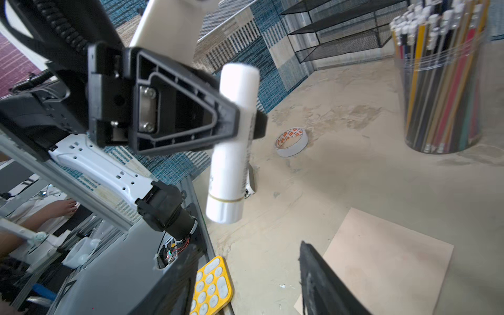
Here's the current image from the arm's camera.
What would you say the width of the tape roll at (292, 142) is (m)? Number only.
0.09
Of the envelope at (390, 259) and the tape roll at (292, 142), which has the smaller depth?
envelope
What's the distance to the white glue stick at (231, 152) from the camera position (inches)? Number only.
4
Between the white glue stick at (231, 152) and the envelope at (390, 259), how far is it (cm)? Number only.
24
